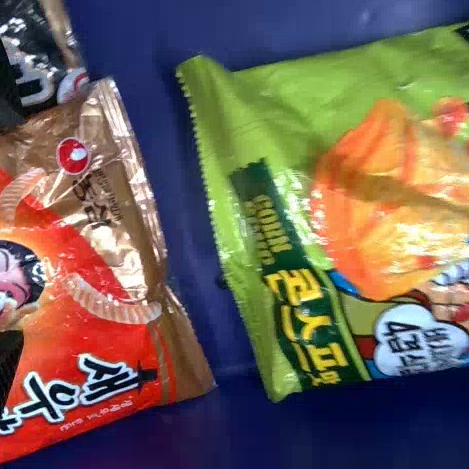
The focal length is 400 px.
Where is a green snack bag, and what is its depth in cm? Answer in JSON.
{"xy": [266, 209], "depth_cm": 15.9}
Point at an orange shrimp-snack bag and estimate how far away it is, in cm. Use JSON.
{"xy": [96, 279], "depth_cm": 17.3}
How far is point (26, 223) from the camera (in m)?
0.16
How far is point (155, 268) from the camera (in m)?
0.18
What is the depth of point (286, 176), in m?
0.15
